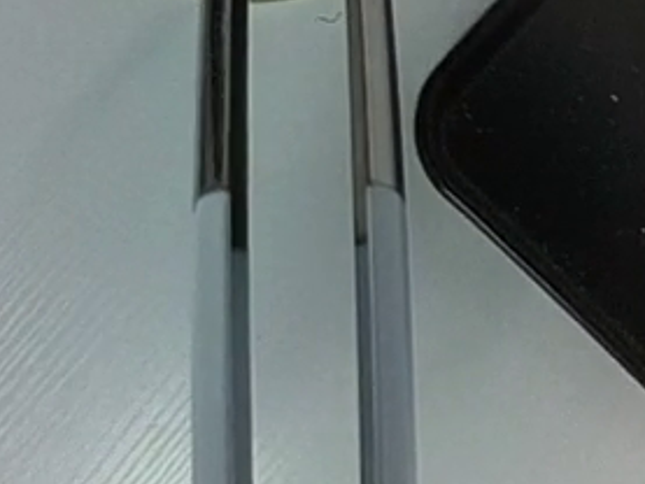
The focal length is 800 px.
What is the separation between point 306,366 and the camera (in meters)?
0.33

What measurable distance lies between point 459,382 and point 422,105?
0.12 m

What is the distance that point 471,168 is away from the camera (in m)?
0.34

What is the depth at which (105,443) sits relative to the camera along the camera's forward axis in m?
0.32

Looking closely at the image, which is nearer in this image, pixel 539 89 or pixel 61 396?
pixel 61 396

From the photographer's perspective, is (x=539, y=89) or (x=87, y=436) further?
(x=539, y=89)

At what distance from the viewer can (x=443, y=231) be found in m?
0.34

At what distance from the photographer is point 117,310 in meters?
0.33

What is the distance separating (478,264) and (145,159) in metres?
0.15

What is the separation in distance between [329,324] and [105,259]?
97 mm

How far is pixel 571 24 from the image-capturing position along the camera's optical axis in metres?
0.35

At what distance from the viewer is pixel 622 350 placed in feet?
1.04

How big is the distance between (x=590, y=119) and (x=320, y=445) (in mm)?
185

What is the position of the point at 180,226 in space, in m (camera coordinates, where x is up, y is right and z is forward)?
(0.006, -0.059, 0.330)

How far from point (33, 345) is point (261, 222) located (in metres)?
0.11

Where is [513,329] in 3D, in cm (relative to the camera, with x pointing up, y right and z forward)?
(-3.8, 8.1, 33.5)

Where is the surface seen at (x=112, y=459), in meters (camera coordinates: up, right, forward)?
(-0.092, -0.088, 0.321)

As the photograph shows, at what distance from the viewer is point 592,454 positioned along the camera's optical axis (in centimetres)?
33.3

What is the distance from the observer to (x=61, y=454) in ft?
1.05

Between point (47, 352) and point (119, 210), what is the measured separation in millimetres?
68
